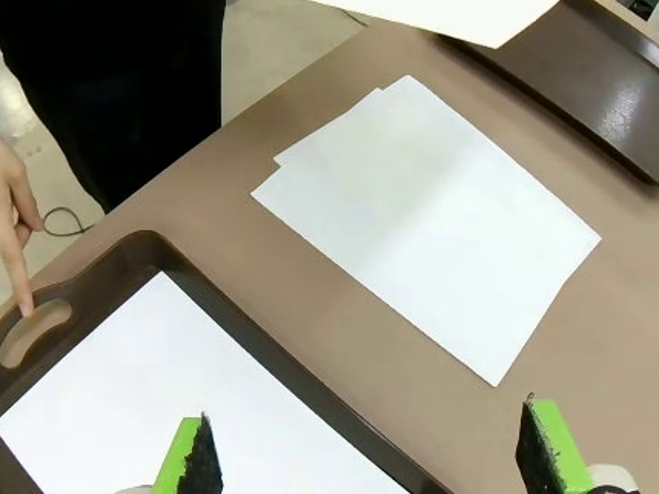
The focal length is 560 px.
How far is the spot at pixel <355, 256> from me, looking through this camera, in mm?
520mm

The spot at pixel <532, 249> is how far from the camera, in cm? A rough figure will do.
54cm

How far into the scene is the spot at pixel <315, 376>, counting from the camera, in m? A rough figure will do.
0.43m

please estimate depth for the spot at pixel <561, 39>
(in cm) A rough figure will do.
72cm

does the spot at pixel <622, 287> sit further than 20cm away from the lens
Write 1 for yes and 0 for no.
1

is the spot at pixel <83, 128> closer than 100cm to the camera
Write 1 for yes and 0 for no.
1

